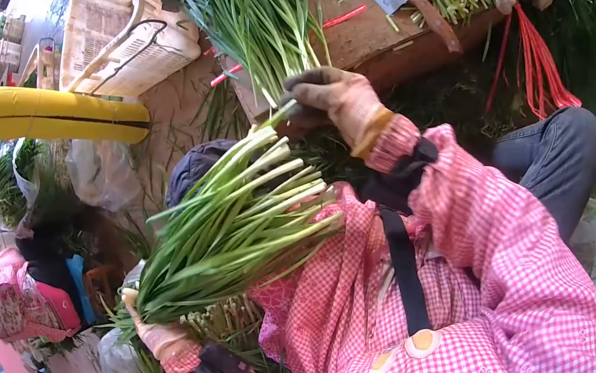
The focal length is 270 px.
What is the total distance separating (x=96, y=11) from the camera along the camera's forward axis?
0.731m

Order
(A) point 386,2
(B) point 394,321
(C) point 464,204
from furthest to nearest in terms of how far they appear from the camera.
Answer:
1. (A) point 386,2
2. (B) point 394,321
3. (C) point 464,204

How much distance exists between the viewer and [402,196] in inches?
11.23

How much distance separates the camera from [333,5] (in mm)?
400

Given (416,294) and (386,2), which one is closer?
(416,294)

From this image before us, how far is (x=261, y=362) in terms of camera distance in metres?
0.405

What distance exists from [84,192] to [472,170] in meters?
1.242

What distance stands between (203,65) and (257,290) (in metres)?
0.792

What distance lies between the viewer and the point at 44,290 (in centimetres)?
62.8

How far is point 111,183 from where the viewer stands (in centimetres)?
85.2

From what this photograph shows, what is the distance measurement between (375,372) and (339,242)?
181 mm

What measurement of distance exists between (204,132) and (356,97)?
70.7cm

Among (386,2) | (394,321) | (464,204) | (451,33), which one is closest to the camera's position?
(464,204)

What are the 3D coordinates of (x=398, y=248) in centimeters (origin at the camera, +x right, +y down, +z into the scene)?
(13.2, 8.0, 33.0)

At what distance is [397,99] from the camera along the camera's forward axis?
552 millimetres

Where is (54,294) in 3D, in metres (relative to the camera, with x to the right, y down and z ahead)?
(-0.937, 0.438, 0.662)

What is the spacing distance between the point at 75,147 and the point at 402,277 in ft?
3.758

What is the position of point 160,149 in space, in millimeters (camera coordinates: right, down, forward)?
(-519, -140, 919)

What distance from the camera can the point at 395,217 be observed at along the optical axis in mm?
378

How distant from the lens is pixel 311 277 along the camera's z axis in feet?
1.076

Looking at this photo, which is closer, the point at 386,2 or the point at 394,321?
the point at 394,321

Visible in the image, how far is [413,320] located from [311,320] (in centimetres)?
13.6
